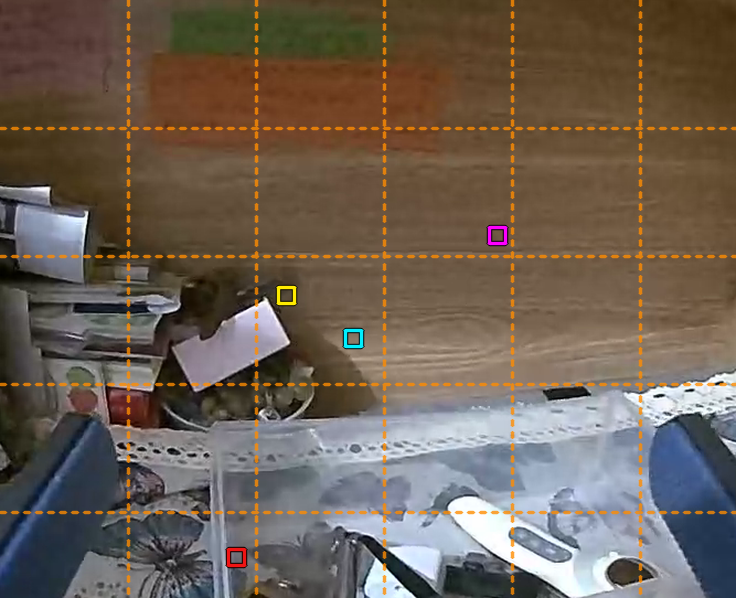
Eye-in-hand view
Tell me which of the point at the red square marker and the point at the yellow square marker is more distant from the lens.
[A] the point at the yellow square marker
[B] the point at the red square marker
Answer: [A]
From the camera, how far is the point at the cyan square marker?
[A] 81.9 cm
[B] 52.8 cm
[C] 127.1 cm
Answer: [B]
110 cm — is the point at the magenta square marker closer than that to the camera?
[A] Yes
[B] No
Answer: [A]
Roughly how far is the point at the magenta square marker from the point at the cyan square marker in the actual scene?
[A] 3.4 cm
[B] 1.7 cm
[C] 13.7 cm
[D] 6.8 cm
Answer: [C]
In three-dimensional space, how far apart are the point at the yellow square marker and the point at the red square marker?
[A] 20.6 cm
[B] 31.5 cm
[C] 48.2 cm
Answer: [A]
